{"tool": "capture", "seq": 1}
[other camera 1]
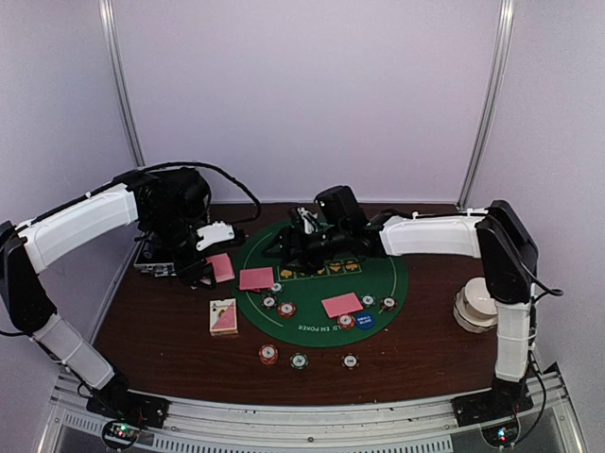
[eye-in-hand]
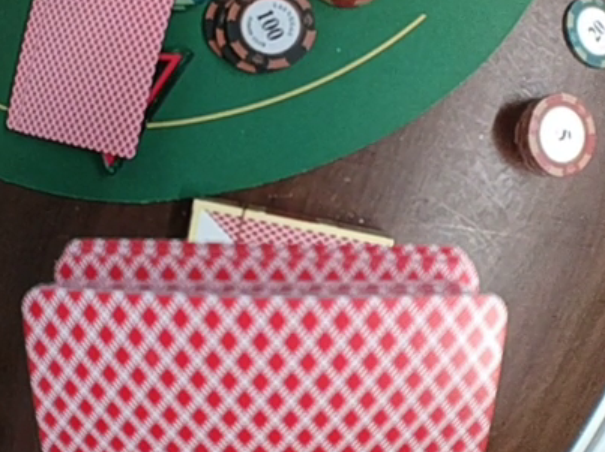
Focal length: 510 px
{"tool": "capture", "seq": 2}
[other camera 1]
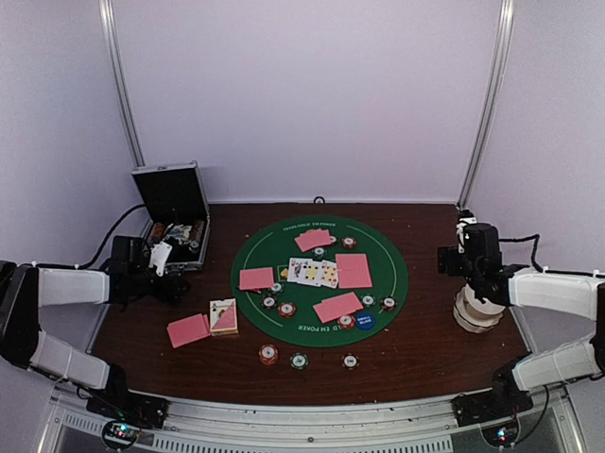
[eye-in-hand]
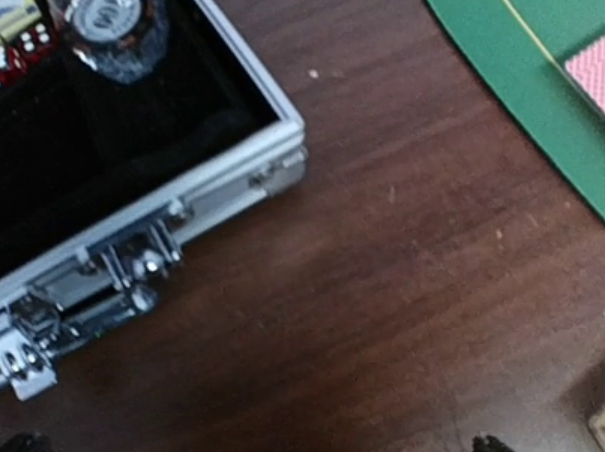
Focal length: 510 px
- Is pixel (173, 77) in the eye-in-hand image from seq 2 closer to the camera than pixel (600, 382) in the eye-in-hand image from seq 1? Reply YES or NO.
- YES
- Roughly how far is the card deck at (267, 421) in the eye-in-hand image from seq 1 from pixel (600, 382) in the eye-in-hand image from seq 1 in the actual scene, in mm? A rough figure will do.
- ~286 millimeters
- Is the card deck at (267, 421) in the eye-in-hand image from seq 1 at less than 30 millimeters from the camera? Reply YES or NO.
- NO
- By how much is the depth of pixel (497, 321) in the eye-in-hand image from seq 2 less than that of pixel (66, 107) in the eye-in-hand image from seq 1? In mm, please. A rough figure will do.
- 57 millimeters
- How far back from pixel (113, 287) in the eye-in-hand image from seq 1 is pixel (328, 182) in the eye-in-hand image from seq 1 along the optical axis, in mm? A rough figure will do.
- ~179 millimeters
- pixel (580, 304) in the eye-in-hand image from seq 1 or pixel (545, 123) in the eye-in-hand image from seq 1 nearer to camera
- pixel (545, 123) in the eye-in-hand image from seq 1
